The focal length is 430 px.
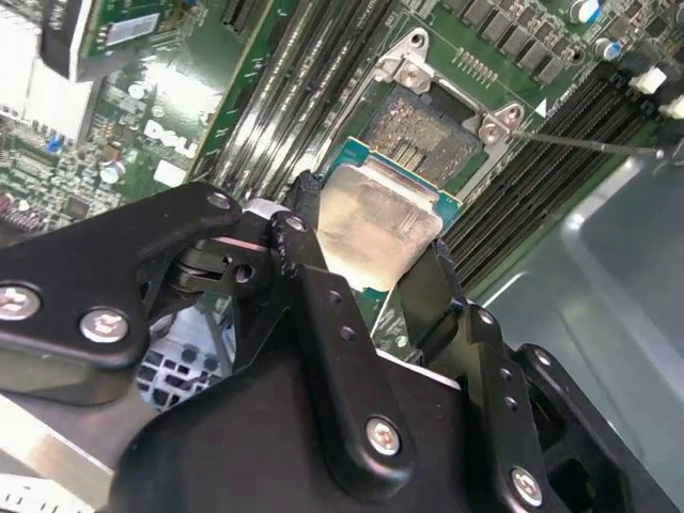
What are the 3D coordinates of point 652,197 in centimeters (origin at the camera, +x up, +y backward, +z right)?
(2.6, -19.1, 14.3)

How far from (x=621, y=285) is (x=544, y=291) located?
0.039 metres

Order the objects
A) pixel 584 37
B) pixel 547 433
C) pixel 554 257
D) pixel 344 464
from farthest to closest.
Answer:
pixel 554 257
pixel 584 37
pixel 547 433
pixel 344 464

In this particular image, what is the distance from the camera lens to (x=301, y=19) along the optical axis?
6.73 inches

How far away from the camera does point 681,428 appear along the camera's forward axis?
0.455ft

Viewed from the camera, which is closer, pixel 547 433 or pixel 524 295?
pixel 547 433

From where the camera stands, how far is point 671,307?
0.161 meters

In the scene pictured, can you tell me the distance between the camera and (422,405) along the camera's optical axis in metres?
0.082

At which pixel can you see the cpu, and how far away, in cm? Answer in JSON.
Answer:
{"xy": [374, 224], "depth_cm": 14.4}

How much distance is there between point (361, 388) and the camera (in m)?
0.068

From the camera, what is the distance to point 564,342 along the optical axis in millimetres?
192

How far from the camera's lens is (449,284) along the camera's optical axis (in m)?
0.131

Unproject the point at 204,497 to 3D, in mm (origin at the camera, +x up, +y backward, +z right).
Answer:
(-29, -50, -16)

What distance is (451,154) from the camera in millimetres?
202

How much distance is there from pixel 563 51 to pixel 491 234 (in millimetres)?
92

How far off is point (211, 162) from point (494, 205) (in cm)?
14.2

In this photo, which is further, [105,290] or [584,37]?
[584,37]

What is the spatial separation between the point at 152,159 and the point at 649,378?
0.232 m
